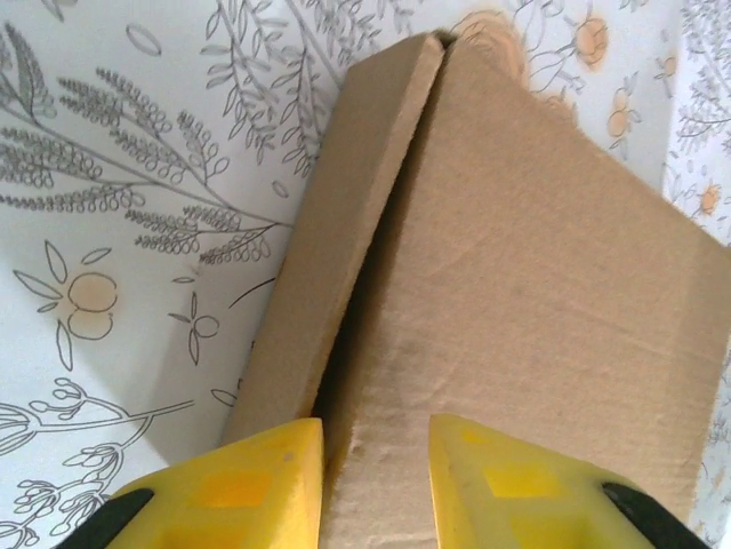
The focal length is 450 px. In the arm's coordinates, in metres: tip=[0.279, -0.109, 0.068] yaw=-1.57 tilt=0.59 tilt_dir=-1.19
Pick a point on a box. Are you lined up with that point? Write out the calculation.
Box: at (525, 286)
Spot straight below the gripper: (371, 431)
Error right in the picture ~ 0.050 m
Error up in the picture ~ 0.024 m
Picture right, in the arm's axes = (cos(yaw), sin(yaw)) = (cos(-1.57), sin(-1.57)) = (0.001, -1.000)
Picture up, in the arm's axes = (-sin(yaw), cos(yaw)) = (1.000, 0.001)
Move = error right * picture right + error up * picture up = 0.050 * (0.001, -1.000) + 0.024 * (1.000, 0.001) = (0.024, -0.050) m
Target = tip + move = (0.279, -0.109) + (0.024, -0.050) = (0.303, -0.159) m
Length of the move = sqrt(0.024**2 + (-0.050)**2) = 0.055 m
Lined up (within 0.02 m)? 0.055 >= 0.02, so no
